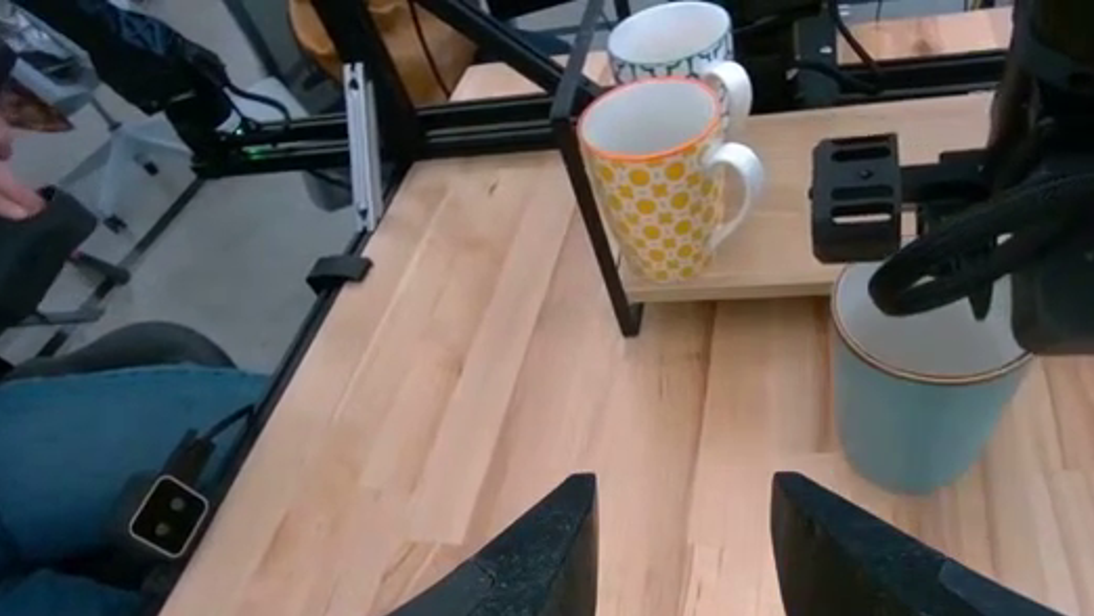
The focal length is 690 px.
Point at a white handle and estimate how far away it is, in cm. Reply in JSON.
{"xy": [728, 80], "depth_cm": 43.1}
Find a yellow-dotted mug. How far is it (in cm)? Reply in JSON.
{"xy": [663, 202], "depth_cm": 39.4}
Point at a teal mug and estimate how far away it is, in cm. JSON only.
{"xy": [929, 367], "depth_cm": 29.6}
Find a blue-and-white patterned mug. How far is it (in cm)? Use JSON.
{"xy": [671, 40], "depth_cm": 44.4}
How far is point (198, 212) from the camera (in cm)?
236.7
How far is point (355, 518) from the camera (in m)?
0.452
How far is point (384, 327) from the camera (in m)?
0.560
